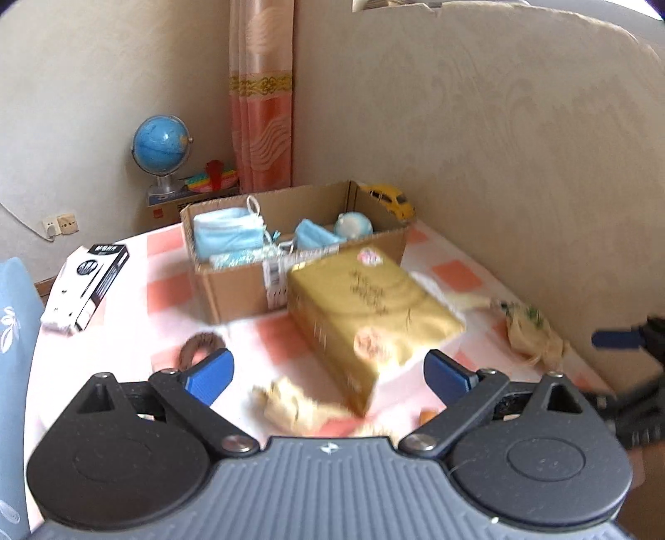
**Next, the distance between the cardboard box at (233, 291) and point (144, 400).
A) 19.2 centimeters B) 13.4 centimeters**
A

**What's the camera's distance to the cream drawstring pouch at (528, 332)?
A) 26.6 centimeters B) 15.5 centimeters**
A

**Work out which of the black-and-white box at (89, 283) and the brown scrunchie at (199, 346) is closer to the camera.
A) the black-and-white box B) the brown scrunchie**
B

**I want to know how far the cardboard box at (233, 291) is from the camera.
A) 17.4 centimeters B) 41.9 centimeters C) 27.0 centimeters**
C

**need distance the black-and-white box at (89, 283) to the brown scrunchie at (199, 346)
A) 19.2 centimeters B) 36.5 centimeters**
A

